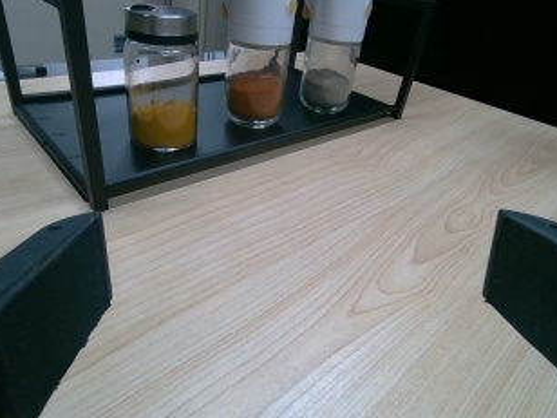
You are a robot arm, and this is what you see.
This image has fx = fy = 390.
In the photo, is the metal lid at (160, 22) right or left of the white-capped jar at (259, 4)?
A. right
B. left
B
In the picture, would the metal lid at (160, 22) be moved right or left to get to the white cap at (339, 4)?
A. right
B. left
A
